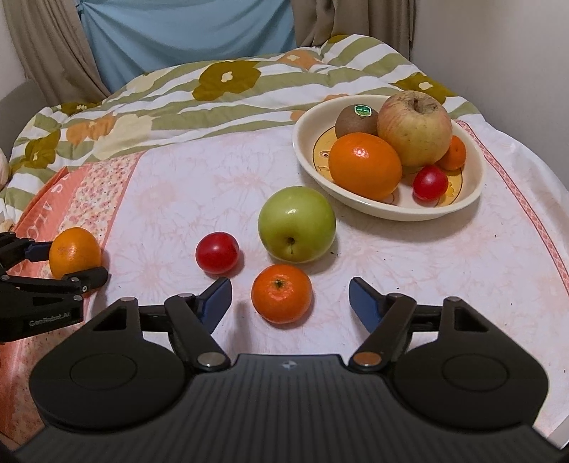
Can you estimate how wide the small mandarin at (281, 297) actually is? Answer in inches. 1.6 inches
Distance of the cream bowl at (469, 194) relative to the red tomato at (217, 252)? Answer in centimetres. 20.9 centimetres
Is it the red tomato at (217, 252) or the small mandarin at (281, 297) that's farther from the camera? The red tomato
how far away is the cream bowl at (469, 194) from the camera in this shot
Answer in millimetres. 186 millimetres
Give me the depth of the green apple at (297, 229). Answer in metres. 0.170 metres
